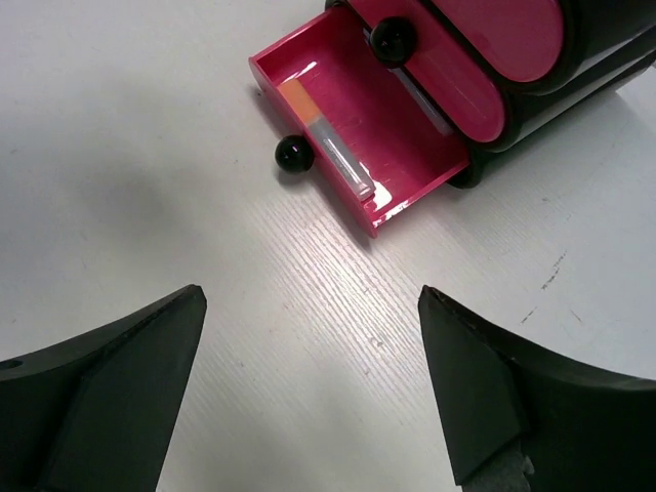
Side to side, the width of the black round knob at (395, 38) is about 2.9 cm.
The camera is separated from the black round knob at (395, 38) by 25.0 cm.
